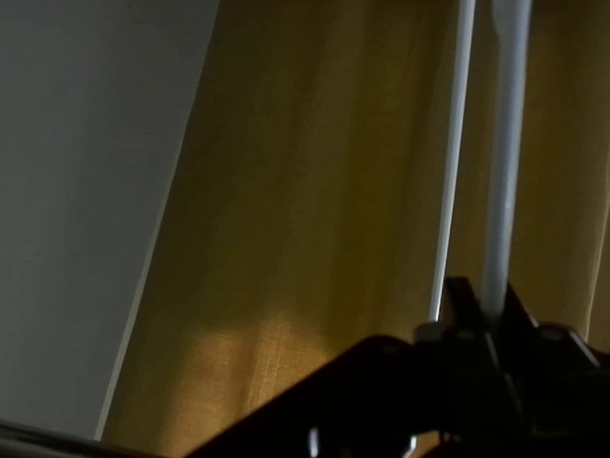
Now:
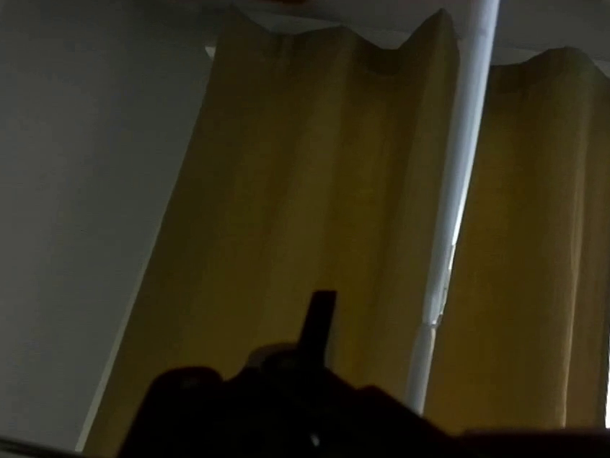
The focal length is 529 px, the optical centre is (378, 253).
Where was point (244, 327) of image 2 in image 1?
[268, 242]
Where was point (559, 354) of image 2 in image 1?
[584, 276]
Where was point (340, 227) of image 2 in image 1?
[364, 140]
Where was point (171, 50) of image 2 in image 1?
out of view
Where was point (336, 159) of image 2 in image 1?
[360, 65]
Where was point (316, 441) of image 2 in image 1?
on the gripper
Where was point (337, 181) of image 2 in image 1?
[361, 89]
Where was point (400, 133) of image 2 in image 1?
[429, 35]
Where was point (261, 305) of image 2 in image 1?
[284, 220]
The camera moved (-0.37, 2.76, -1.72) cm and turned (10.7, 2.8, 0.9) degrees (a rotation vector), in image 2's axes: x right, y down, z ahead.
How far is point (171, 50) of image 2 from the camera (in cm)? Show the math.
Same point in image 1: out of view, so can't triangulate
Depth ≈ 136.2 cm
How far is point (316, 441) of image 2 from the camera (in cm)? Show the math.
Same point in image 1: it moves with the camera, so can't triangulate
Depth ≈ 9.8 cm
